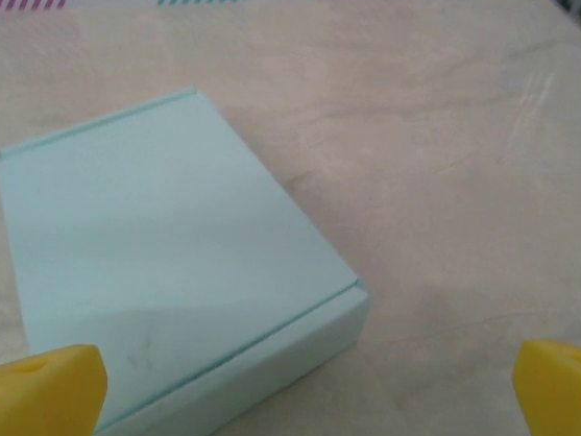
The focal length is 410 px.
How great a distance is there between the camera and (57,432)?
3.17 inches

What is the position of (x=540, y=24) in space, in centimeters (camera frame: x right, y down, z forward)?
(21.7, -16.8, 34.2)

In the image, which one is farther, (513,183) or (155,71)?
(155,71)

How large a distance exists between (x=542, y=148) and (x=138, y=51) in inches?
12.11

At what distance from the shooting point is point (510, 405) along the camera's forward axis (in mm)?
151

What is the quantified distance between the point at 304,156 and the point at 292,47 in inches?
5.27

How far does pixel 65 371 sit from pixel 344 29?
0.340 meters

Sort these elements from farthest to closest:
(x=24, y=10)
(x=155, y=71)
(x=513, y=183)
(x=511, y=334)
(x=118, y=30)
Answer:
(x=24, y=10) > (x=118, y=30) > (x=155, y=71) > (x=513, y=183) > (x=511, y=334)

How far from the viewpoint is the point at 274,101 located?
0.281 meters

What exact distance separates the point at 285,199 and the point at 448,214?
0.096 meters

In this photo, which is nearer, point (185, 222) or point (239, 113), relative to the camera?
point (185, 222)

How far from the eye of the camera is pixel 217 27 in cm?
35.8

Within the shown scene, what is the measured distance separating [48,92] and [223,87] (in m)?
0.129

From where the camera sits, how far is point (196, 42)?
1.122 ft

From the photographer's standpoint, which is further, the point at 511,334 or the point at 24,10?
the point at 24,10

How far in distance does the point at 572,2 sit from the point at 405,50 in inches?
8.66

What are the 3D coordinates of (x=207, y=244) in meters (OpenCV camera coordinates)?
(-0.031, 0.010, 0.152)

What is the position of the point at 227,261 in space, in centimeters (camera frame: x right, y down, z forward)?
(-2.2, 1.5, 14.7)

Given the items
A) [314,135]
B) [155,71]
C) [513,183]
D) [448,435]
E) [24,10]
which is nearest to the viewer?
[448,435]

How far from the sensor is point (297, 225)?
0.156 metres

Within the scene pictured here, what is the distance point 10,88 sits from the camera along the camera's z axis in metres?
0.307

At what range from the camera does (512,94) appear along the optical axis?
0.911ft

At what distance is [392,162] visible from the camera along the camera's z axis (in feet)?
0.781
